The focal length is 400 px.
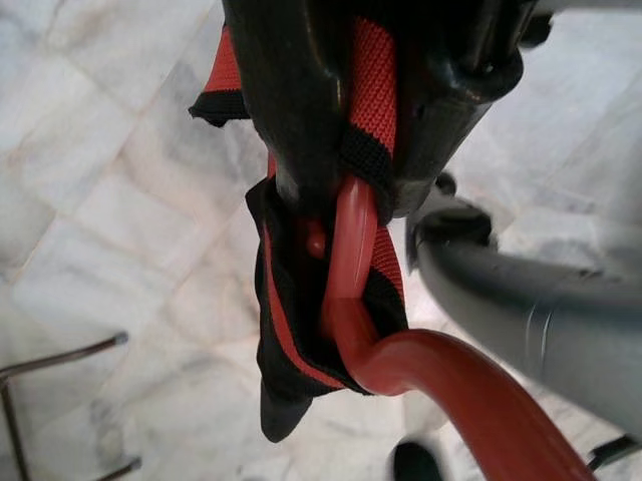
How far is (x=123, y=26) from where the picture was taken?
2.307 feet

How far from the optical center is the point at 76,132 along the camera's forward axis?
2.510ft

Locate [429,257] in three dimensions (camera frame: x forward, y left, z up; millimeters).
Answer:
(395, -108, -10)

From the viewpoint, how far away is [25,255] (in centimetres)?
85.9

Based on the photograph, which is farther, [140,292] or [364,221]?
[140,292]

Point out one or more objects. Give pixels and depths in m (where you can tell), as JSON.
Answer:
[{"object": "red-and-black collar", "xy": [374, 89], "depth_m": 0.059}, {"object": "red hanger", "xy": [345, 251]}]

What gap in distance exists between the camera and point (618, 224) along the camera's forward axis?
81.8cm

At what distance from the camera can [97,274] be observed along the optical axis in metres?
0.871

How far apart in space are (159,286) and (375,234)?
0.888 m

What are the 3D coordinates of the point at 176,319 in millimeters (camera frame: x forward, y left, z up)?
(907, 328, -163)

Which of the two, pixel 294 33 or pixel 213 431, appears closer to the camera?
pixel 294 33

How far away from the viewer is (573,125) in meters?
0.756

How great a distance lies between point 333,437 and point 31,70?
1048 mm

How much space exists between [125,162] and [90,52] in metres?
0.200

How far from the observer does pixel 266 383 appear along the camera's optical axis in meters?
0.138

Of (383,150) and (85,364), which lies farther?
(85,364)

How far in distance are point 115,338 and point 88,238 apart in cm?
23.9

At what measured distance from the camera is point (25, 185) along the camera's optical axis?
80.5 centimetres
